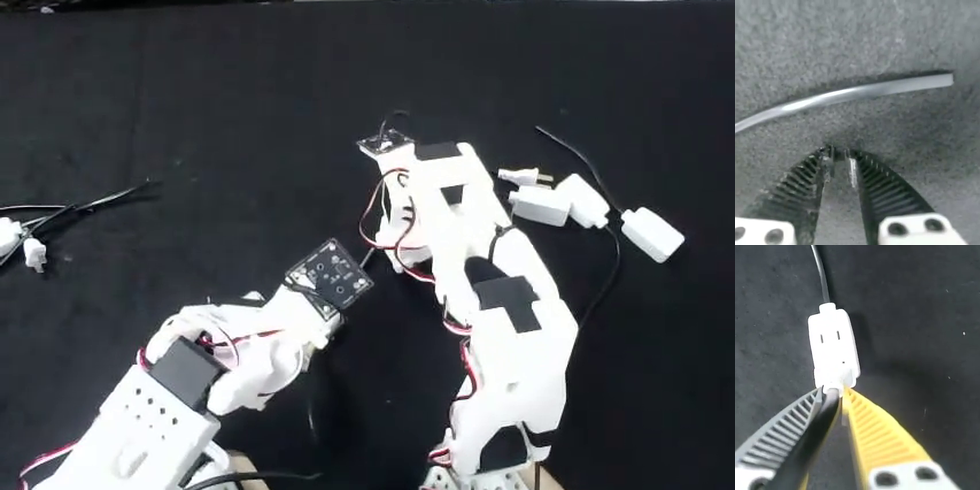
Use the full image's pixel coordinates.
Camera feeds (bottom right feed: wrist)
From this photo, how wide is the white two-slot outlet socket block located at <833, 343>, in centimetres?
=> 2.9 cm
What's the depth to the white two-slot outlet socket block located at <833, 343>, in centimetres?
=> 16.1 cm
